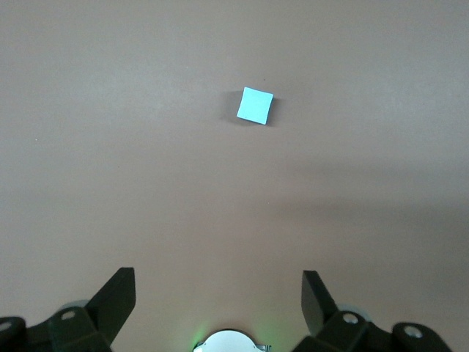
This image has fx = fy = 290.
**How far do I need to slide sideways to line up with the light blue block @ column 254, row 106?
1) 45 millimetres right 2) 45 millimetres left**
1)

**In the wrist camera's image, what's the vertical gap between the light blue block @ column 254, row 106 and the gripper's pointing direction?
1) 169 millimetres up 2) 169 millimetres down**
1)

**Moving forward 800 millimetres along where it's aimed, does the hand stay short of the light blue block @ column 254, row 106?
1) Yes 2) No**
2)

